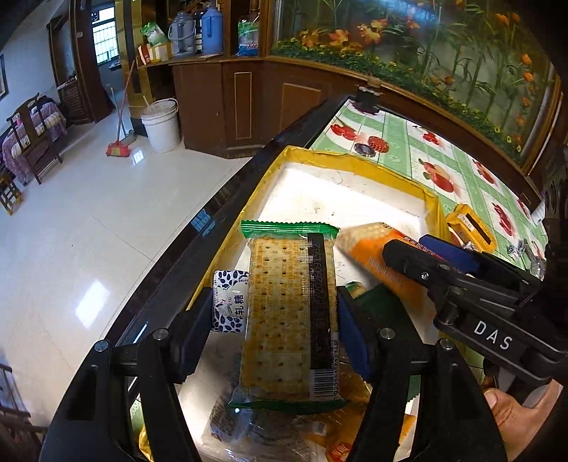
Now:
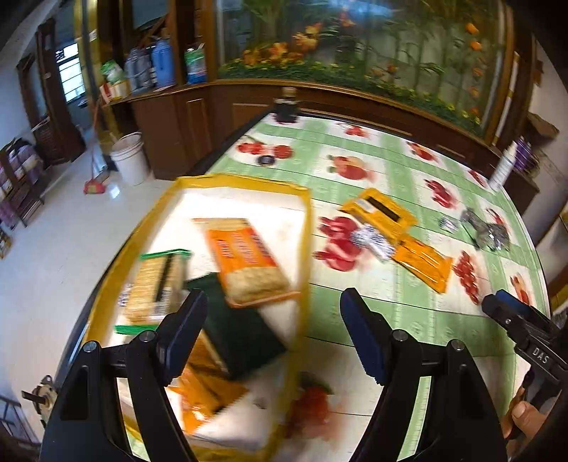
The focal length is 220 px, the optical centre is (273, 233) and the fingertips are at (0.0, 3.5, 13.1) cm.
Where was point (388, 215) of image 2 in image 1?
[482, 236]
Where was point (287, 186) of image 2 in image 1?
[418, 186]
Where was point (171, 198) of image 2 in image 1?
[277, 171]
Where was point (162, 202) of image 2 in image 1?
[271, 172]
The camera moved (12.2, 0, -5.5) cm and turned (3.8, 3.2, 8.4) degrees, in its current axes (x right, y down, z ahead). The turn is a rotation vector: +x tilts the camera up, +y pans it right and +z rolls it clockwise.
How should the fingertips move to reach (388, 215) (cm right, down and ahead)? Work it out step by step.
In image 1: (482, 236)
Lens distortion: too large to triangulate
Estimated depth ≈ 27.1 cm
Right of the camera ≈ 15.8 cm
Down from the camera ≈ -2.4 cm
Offset = (right, down, depth) − fingertips = (15.8, -2.4, 27.1) − (0.0, 3.5, 13.1) = (15.8, -5.9, 14.0) cm
Between the fingers? no
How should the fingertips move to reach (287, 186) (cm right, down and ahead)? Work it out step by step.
In image 1: (418, 186)
Lens distortion: too large to triangulate
Estimated depth ≈ 26.4 cm
Right of the camera = (x − centre x) × depth ÷ focal length = (287 − 273) × 26.4 ÷ 220 = 1.7 cm
Down from the camera = (y − centre y) × depth ÷ focal length = (186 − 233) × 26.4 ÷ 220 = -5.6 cm
Offset = (right, down, depth) − fingertips = (1.7, -5.6, 26.4) − (0.0, 3.5, 13.1) = (1.7, -9.1, 13.3) cm
Between the fingers? no
